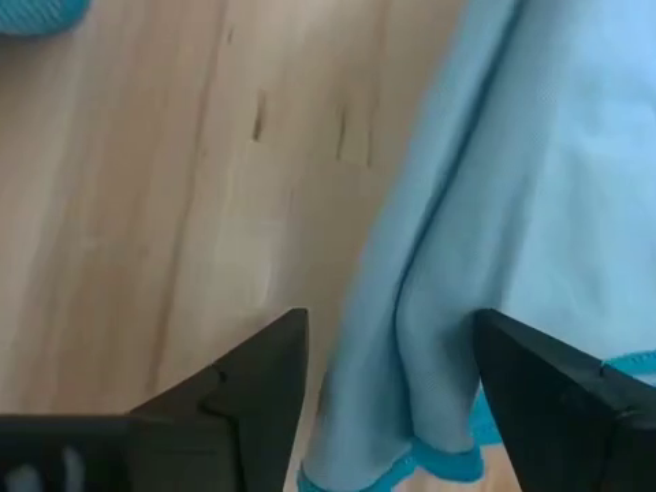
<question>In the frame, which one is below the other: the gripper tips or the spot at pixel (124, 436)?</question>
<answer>the spot at pixel (124, 436)</answer>
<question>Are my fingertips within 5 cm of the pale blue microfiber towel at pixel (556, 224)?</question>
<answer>no</answer>
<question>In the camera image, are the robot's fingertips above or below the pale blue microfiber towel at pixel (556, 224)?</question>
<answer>below</answer>
